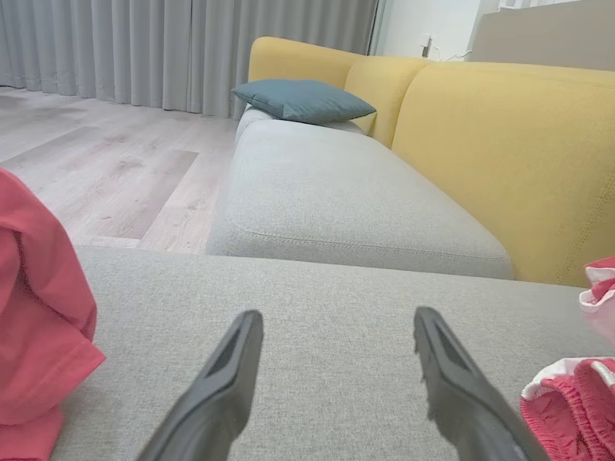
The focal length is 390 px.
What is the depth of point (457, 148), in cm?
107.1
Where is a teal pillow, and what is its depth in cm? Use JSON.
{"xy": [303, 99], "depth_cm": 159.3}
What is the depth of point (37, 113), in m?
2.44
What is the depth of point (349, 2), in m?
3.17
